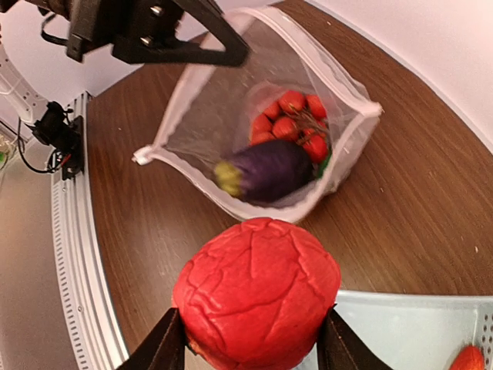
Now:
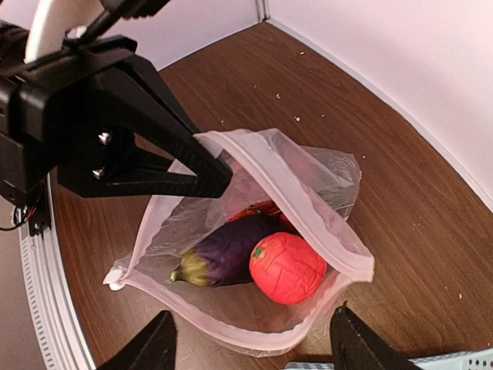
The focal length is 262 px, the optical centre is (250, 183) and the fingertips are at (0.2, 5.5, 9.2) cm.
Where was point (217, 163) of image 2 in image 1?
[239, 37]
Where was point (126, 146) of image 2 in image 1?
[169, 34]
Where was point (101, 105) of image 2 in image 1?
out of view
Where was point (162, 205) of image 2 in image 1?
[191, 83]
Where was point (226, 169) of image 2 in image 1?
[245, 43]
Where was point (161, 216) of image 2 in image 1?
[190, 94]
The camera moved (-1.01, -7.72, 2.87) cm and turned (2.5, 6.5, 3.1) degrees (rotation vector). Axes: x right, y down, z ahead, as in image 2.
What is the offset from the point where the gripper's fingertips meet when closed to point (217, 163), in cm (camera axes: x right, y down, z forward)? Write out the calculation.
Same point in image 1: (239, 37)
Lens distortion: too large to triangulate
Depth by eye ~ 12.3 cm
Right of the camera = (x - centre x) * depth / focal length = (217 - 250) * 12.3 / 262 = -1.5 cm
Down from the camera = (y - centre y) * depth / focal length = (163 - 183) * 12.3 / 262 = -0.9 cm
Offset = (right, down, depth) - fingertips = (-1.5, -0.9, 12.3) - (0.2, 5.5, 9.2) = (-1.7, -6.4, 3.1) cm
Between the fingers? no
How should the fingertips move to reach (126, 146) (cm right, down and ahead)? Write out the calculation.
Same point in image 1: (169, 34)
Lens distortion: too large to triangulate
Depth by eye ~ 13.0 cm
Right of the camera ~ -6.7 cm
Down from the camera ~ -2.0 cm
Offset = (right, down, depth) - fingertips = (-6.7, -2.0, 13.0) - (0.2, 5.5, 9.2) = (-6.9, -7.5, 3.8) cm
Between the fingers? no
